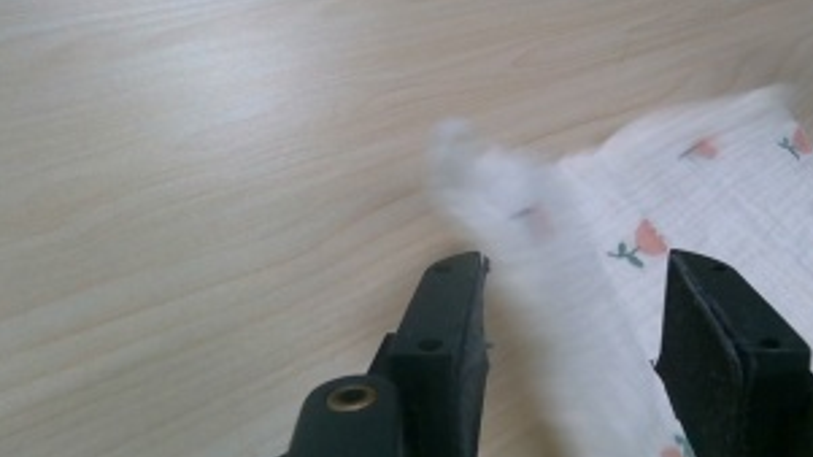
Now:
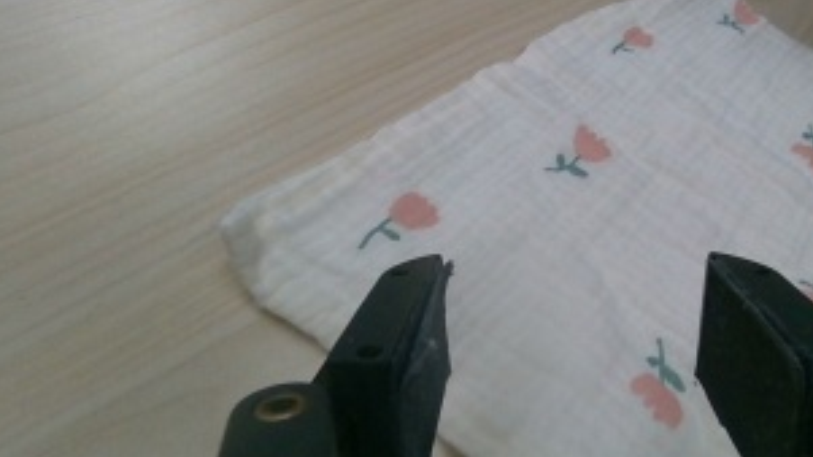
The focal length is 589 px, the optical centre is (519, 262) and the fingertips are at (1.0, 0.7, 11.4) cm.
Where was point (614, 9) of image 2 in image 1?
[690, 116]
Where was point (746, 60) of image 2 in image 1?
[797, 185]
